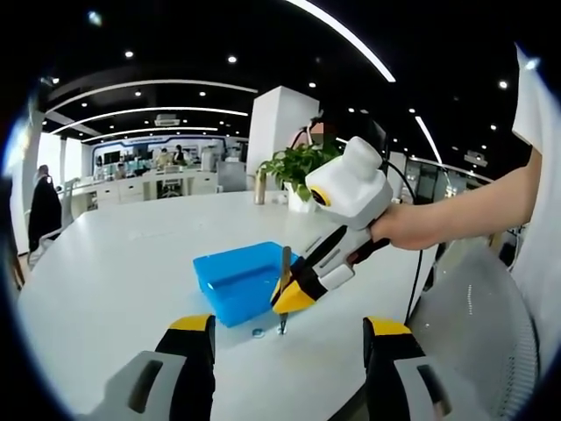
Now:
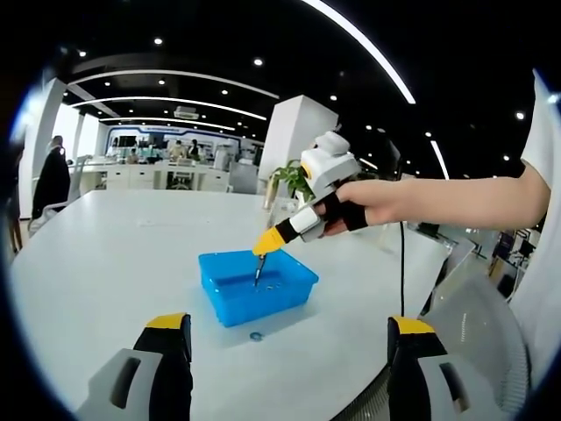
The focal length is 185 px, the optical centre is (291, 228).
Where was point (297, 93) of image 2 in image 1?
[275, 85]
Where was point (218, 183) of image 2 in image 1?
[208, 185]
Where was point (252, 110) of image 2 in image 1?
[233, 107]
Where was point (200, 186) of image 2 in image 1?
[190, 190]
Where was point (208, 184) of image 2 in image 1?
[197, 187]
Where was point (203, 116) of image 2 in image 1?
[184, 120]
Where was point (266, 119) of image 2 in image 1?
[248, 115]
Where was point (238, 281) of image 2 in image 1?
[236, 280]
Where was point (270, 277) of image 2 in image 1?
[267, 272]
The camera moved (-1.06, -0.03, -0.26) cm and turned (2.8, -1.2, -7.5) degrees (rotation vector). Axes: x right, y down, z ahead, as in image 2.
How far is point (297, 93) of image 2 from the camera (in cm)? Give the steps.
Match in image 1: (275, 85)
Lens distortion: too large to triangulate
Depth ≈ 275.1 cm
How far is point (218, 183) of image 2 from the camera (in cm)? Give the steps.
Match in image 1: (208, 185)
Lens distortion: too large to triangulate
Depth ≈ 246.5 cm
